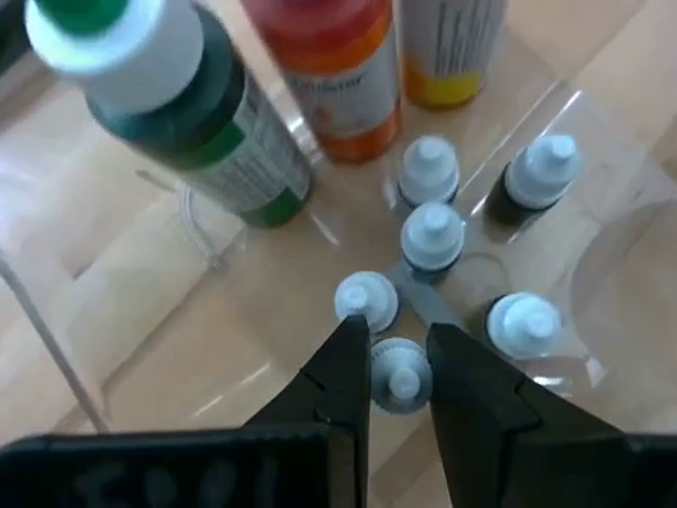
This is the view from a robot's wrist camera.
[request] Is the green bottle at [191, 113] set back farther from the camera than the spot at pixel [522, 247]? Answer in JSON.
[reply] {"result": false}
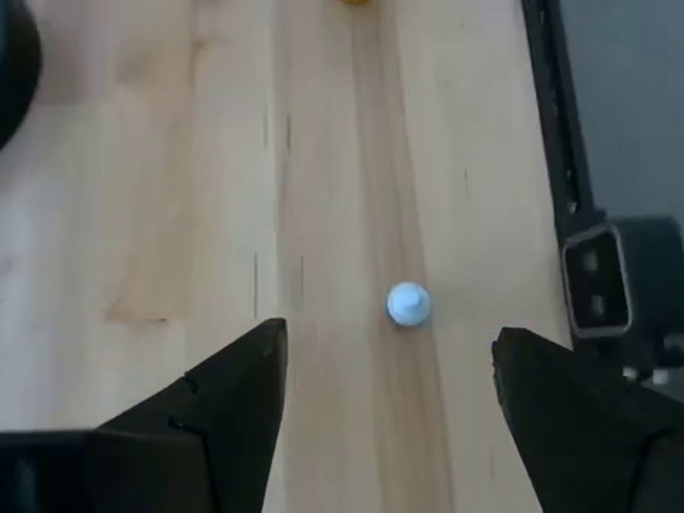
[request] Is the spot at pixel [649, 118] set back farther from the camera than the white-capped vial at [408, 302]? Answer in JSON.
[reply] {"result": true}
